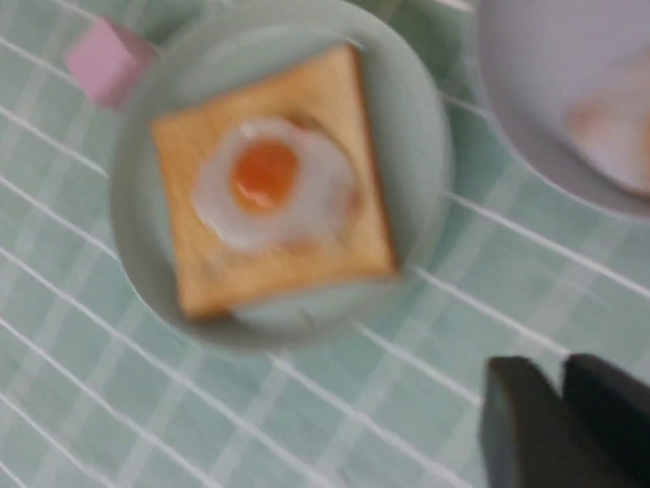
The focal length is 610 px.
Behind pixel x=240, y=385, at a greater camera distance, sits pixel x=27, y=162, by 55 mm.
The camera's distance to pixel x=168, y=171 comes out to 323 mm.
The distance between the lens and pixel x=614, y=353 is 271 mm.
The z-distance from the camera to pixel x=43, y=165 is 381 mm.
